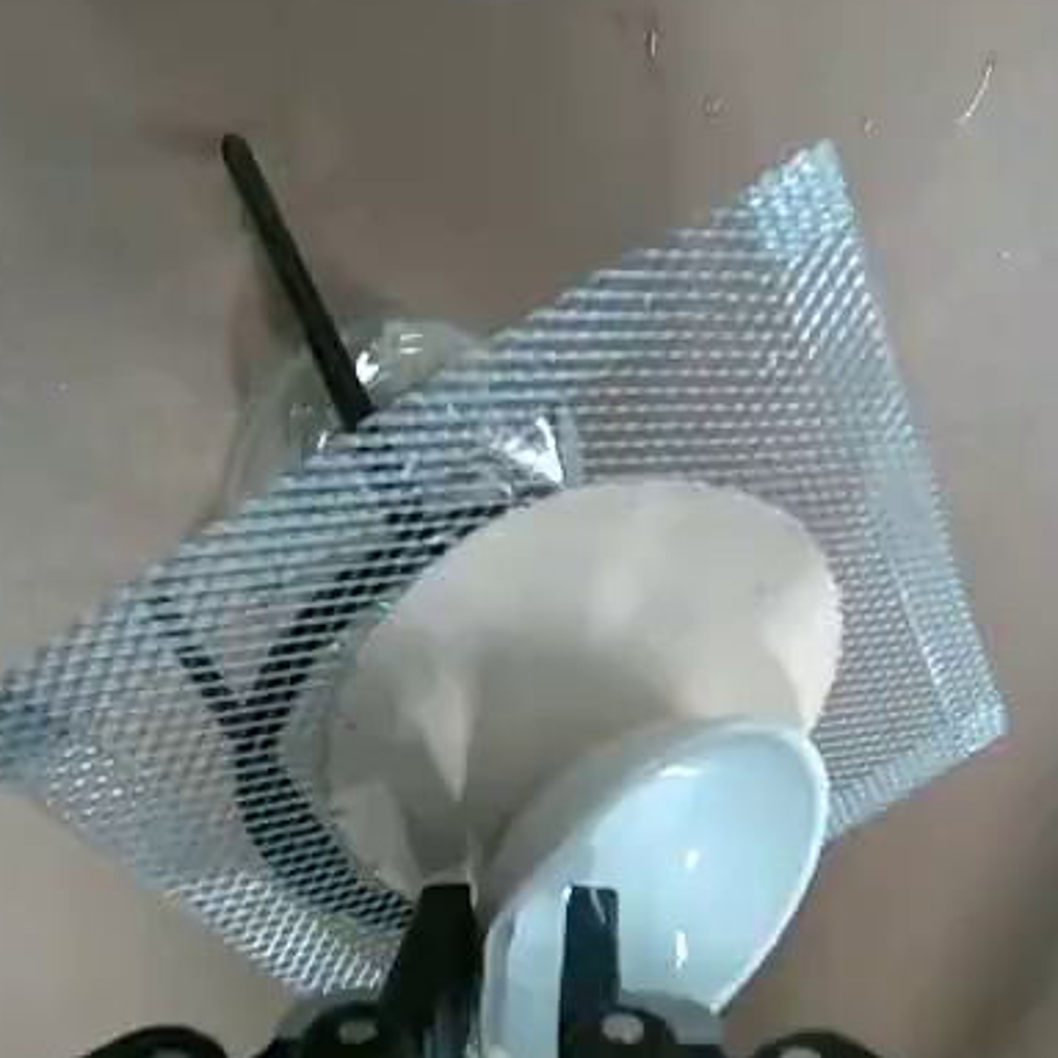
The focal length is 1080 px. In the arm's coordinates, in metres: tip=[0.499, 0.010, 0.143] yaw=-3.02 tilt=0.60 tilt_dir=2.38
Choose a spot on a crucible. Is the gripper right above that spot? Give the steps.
Crucible: pixel (689, 852)
Where the gripper would land: (525, 942)
Error right in the image ≈ 0.027 m
Error up in the image ≈ 0.007 m
Image right, in the arm's axes = (cos(yaw), sin(yaw)) = (cos(-3.02), sin(-3.02)) = (-0.993, -0.121)
Image up, in the arm's axes = (-sin(yaw), cos(yaw)) = (0.121, -0.993)
Move = error right × image right + error up × image up = 0.027 × (-0.993, -0.121) + 0.007 × (0.121, -0.993) = (-0.026, -0.010) m
New position = tip + move = (0.499, 0.010) + (-0.026, -0.010) = (0.473, 0.000) m
Length of the move = √((-0.026)² + (-0.010)²) = 0.028 m
Lined up (within 0.02 m)? 0.028 ≥ 0.02, so no
